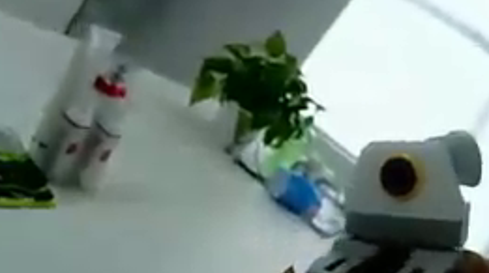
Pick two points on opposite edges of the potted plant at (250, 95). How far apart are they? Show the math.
True span ≈ 36.1 cm
Endpoints: (227, 45), (275, 146)
Apparent span = sqrt((275 - 227)^2 + (146 - 45)^2) = 112 px
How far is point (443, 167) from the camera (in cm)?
20.9
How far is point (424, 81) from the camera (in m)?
2.225
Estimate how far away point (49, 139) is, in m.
0.409
